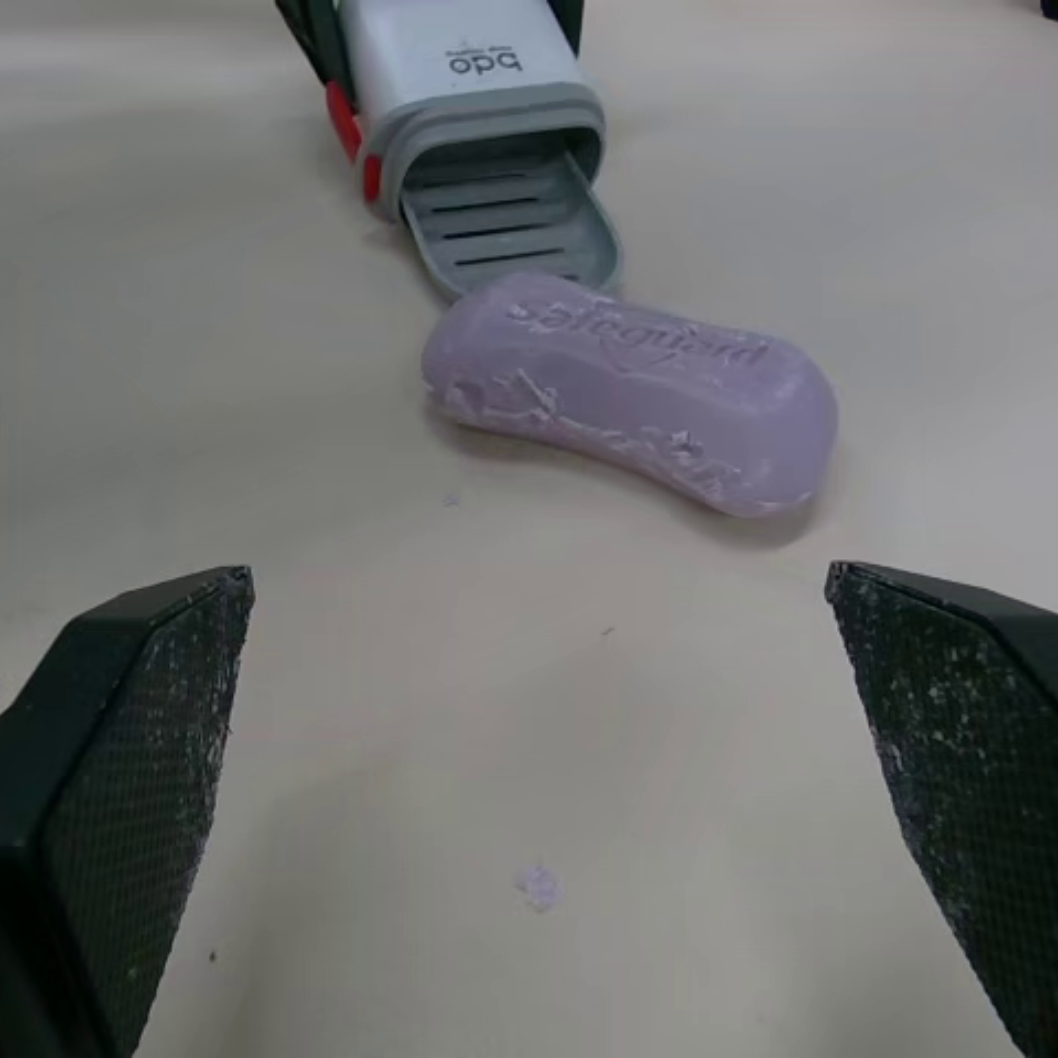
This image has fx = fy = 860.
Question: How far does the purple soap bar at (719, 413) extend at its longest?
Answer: 82 mm

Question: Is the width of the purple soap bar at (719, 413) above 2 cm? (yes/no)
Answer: Yes

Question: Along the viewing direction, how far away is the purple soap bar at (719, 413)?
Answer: 162 mm

